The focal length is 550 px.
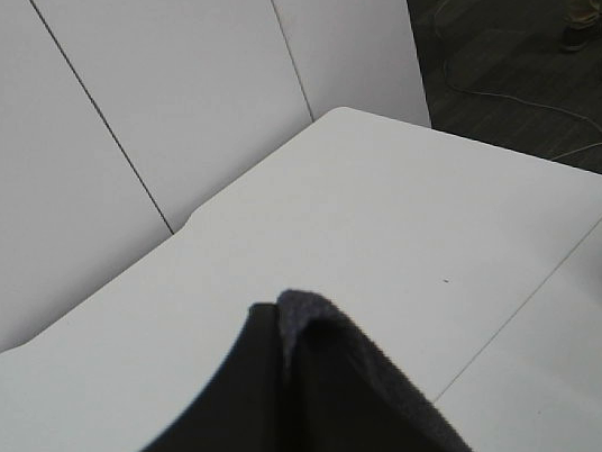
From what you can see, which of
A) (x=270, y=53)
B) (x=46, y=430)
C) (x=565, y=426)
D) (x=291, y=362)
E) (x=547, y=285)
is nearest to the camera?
(x=291, y=362)

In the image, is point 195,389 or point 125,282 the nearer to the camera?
point 195,389

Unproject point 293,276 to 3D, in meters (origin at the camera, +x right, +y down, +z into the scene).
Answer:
(-0.011, 0.075, 0.841)

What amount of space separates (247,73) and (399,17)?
474mm

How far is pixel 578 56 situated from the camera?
2413mm

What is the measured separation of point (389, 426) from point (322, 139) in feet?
3.461

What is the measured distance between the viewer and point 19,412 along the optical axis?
809 millimetres

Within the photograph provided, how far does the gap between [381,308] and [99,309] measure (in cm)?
48.1

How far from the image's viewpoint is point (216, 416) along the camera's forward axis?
3.01 inches

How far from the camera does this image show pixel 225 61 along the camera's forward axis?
1.049 metres

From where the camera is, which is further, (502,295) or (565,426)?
(502,295)

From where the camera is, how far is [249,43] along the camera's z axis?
1.073 m

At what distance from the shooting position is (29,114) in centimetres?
85.0

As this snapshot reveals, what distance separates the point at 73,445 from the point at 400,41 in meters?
1.122

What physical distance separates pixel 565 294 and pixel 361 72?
2.607 ft

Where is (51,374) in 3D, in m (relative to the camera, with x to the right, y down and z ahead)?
(-0.378, 0.224, 0.845)

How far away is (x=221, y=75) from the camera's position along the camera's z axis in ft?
3.459

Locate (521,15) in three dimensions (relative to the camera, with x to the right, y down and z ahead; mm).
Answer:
(1135, -1086, 2870)

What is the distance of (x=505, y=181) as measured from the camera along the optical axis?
2.785 ft

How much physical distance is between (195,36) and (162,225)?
0.363 meters

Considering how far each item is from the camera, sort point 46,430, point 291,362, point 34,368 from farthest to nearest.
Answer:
point 34,368 > point 46,430 > point 291,362

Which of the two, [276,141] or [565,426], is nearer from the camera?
[565,426]

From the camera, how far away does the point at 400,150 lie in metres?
0.997
